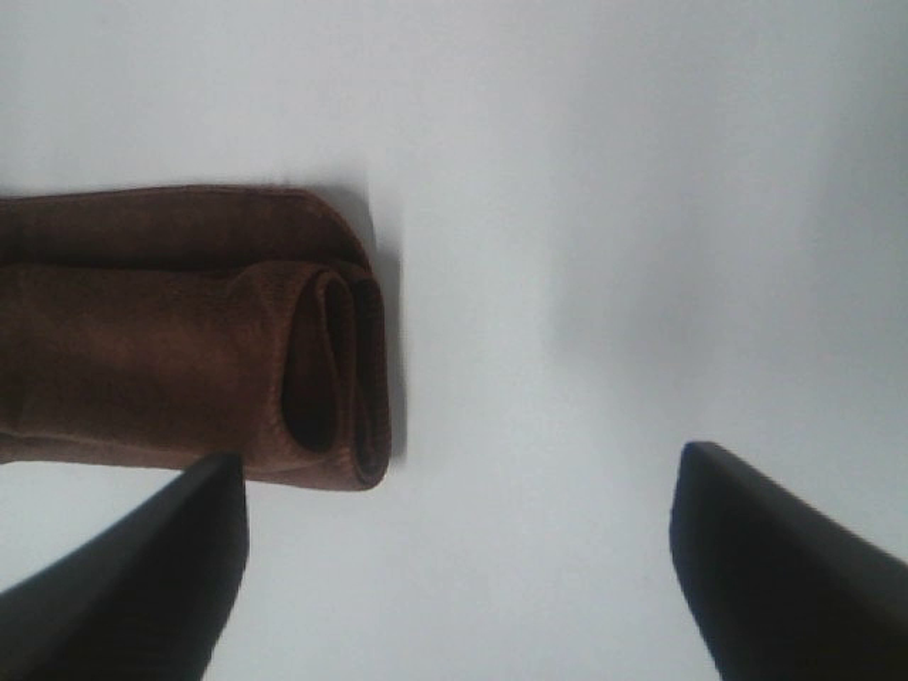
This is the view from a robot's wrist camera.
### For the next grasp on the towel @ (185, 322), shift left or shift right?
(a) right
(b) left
b

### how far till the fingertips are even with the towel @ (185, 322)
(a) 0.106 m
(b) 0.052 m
a

